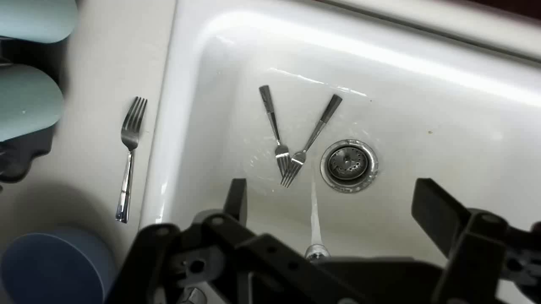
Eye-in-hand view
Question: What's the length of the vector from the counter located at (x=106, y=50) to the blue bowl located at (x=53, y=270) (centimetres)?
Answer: approx. 38.8 centimetres

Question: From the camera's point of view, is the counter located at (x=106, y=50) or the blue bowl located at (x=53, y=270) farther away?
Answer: the blue bowl

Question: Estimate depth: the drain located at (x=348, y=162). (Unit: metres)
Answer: approx. 0.599 metres

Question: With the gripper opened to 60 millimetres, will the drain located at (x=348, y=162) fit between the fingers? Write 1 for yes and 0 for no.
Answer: 0

